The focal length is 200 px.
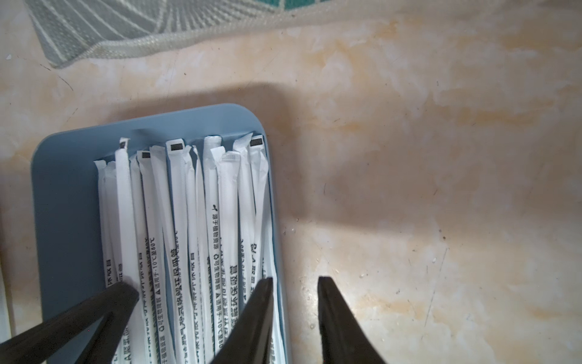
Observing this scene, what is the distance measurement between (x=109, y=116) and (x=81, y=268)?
13.0 centimetres

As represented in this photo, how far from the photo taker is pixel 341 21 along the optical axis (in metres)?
0.165

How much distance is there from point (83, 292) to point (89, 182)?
0.089m

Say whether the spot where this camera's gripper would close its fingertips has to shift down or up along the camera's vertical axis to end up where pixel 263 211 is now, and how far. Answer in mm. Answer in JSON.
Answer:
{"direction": "up", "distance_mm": 27}

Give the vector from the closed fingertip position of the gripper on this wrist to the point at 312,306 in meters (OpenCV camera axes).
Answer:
(0.016, 0.045, 0.069)

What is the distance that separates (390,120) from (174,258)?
21.1 cm

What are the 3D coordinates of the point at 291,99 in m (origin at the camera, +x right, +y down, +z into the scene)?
(-0.001, -0.062, 0.170)

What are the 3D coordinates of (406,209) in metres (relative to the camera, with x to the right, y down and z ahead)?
(0.088, 0.022, 0.158)

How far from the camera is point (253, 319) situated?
0.071m

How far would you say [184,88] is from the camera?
184 millimetres

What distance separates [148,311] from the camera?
0.591 feet

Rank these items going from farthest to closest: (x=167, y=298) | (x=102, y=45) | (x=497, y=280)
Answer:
(x=167, y=298) > (x=497, y=280) > (x=102, y=45)

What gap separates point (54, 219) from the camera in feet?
0.535

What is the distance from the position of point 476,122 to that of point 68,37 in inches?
10.18

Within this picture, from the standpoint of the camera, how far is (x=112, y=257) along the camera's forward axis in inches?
7.48

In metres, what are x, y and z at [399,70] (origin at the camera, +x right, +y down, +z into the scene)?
(0.084, -0.080, 0.160)

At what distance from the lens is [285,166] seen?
17.0 cm

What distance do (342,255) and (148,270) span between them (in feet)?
0.562

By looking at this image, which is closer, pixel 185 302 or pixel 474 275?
pixel 474 275

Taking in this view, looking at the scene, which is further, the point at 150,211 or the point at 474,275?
the point at 150,211

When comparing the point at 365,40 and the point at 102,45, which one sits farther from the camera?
the point at 365,40

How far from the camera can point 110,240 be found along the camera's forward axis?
192 millimetres

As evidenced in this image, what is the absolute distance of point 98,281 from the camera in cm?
18.7

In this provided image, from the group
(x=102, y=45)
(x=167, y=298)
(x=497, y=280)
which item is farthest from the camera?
(x=167, y=298)

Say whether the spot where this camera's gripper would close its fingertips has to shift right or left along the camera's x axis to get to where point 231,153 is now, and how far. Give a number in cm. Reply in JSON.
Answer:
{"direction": "left", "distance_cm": 5.0}

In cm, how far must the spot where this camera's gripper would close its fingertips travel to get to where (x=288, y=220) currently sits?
7.6

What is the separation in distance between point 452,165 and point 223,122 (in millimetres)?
178
